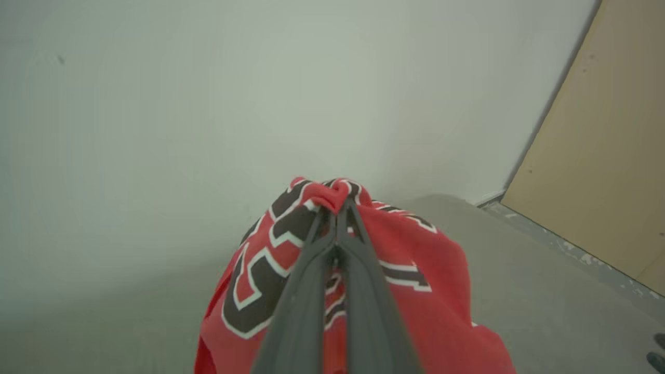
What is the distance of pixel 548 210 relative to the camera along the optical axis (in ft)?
3.440

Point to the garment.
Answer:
(447, 259)

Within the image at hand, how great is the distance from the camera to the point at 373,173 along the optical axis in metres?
0.612

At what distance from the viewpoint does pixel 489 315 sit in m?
0.355

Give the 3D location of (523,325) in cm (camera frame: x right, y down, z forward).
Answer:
(27.3, 18.0, 34.6)

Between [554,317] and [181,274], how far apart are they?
0.607 metres

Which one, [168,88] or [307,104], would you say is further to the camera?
[307,104]

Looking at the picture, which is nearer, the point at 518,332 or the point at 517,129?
the point at 518,332

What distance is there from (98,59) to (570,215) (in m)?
1.465

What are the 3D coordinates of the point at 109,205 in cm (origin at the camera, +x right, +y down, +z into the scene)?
(-30.0, 0.8, 32.4)

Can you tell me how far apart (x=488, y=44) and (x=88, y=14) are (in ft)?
2.642

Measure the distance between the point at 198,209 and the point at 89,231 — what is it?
13.8 centimetres

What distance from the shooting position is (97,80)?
268 millimetres

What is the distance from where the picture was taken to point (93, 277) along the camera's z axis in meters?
0.344

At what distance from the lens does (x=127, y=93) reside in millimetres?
289

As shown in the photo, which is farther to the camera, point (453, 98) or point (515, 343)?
point (453, 98)

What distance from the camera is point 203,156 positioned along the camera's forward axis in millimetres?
373

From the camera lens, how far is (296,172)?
48.5cm
